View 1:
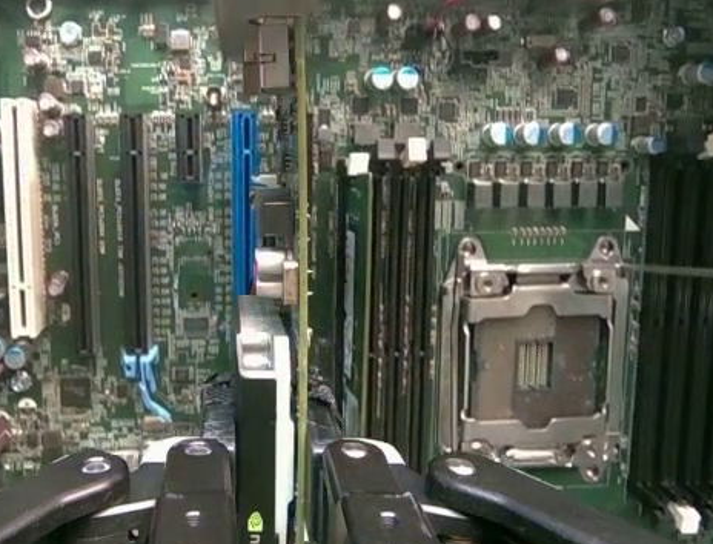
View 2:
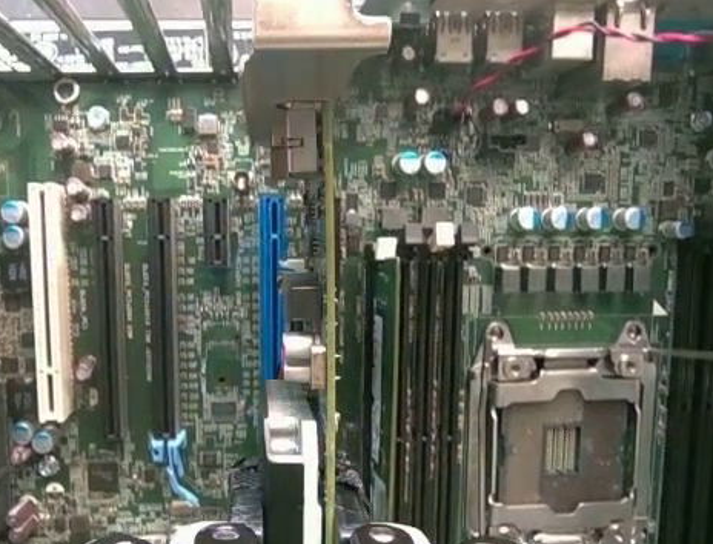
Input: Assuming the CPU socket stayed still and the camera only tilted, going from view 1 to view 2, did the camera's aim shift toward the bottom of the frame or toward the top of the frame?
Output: toward the top of the frame
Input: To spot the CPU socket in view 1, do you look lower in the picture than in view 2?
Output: no
